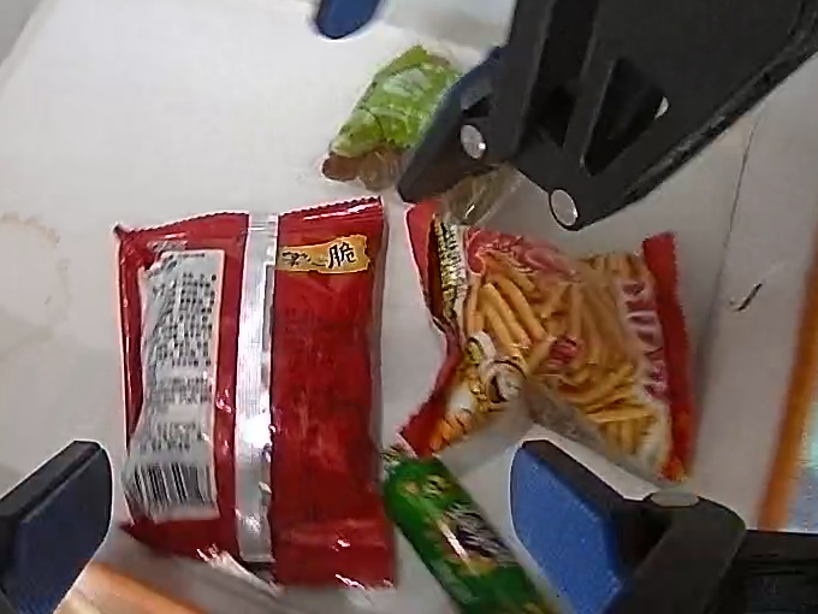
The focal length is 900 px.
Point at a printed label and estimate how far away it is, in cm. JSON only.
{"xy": [170, 482], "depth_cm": 24.8}
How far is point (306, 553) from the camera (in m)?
0.239
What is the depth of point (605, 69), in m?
0.128
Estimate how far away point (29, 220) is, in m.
0.311
